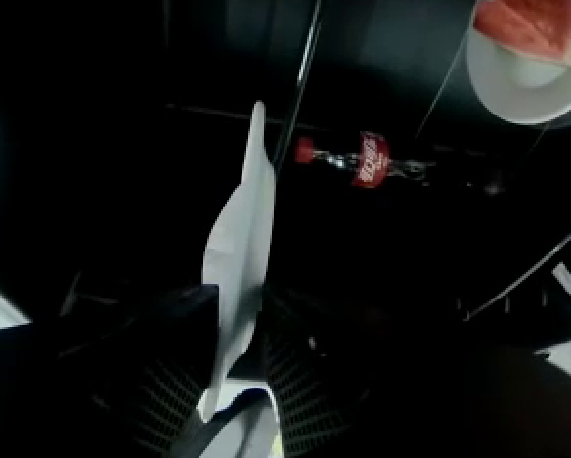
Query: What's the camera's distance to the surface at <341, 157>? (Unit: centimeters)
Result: 29.5 centimeters
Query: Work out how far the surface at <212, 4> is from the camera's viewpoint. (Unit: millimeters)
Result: 230 millimeters
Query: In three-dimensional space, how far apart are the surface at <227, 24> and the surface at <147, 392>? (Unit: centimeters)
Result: 30.6 centimeters
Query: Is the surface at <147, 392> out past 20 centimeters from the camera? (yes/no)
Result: no
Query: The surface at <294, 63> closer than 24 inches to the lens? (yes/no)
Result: yes
